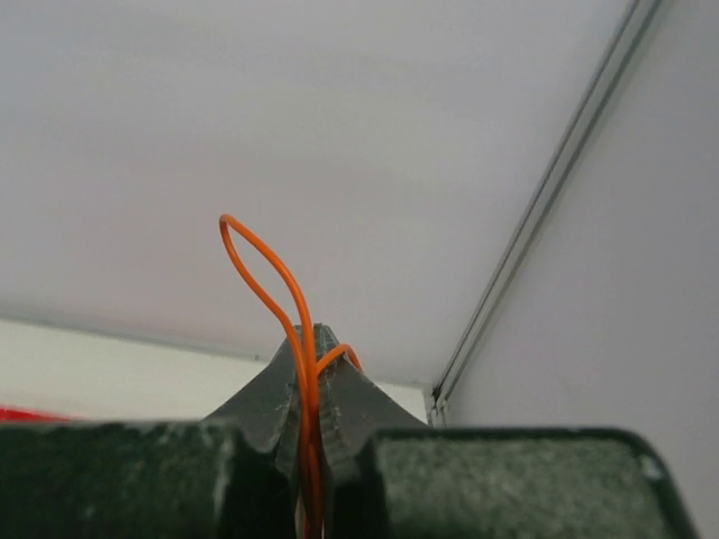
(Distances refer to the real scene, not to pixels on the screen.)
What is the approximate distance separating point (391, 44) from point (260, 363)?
0.584 meters

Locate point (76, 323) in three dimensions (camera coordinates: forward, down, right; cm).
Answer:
(85.7, 10.2, -52.8)

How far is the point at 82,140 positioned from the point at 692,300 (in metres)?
0.767

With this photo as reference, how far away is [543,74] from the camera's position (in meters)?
0.651

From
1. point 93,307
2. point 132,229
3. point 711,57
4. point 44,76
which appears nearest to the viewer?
point 711,57

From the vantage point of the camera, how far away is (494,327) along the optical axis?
0.855 m

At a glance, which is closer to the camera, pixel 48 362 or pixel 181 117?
pixel 181 117

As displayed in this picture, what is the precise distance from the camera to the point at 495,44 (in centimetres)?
62.7

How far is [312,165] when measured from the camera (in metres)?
0.702

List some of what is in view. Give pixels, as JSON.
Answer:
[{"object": "orange wire", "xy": [270, 275]}]

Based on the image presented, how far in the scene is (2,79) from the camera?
602 millimetres

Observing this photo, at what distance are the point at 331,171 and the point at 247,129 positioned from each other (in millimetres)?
134

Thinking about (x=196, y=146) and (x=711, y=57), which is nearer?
(x=711, y=57)

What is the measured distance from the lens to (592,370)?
613 millimetres

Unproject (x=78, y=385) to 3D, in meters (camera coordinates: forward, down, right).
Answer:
(0.762, 0.194, -0.469)

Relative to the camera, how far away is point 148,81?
619 millimetres

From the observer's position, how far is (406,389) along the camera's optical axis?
0.948 metres

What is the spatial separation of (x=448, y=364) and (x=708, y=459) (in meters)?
0.516
